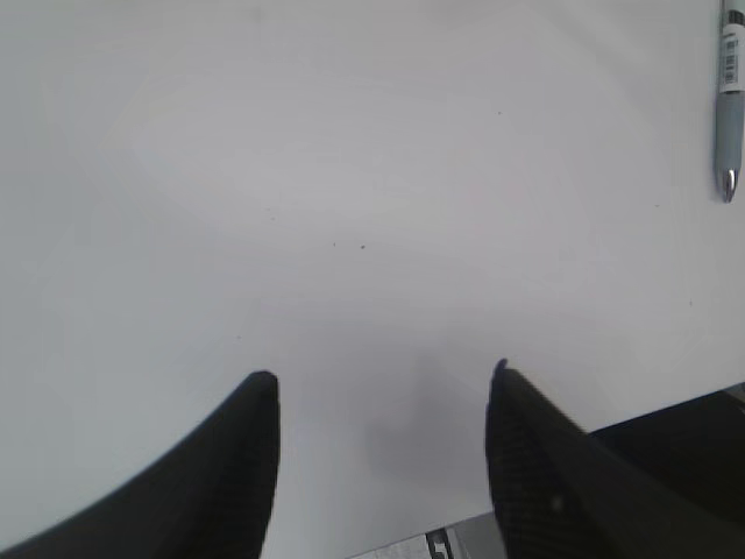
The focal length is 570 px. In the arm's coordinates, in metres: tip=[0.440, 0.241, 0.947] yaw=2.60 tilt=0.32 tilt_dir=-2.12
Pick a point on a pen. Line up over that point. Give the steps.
Pen: pixel (730, 101)
Where the gripper would land: (377, 303)
Error right in the picture ≈ 0.178 m
Error up in the picture ≈ 0.105 m
Picture right, in the arm's axes = (cos(yaw), sin(yaw)) = (cos(2.60), sin(2.60)) = (-0.857, 0.516)
Picture up, in the arm's axes = (-sin(yaw), cos(yaw)) = (-0.516, -0.857)
Move = error right × picture right + error up × picture up = 0.178 × (-0.857, 0.516) + 0.105 × (-0.516, -0.857) = (-0.207, 0.002) m
Target = tip + move = (0.440, 0.241) + (-0.207, 0.002) = (0.233, 0.243) m
Distance to move = √((-0.207)² + 0.002²) = 0.207 m
Already lined up (within 0.02 m)? 0.207 ≥ 0.02, so no
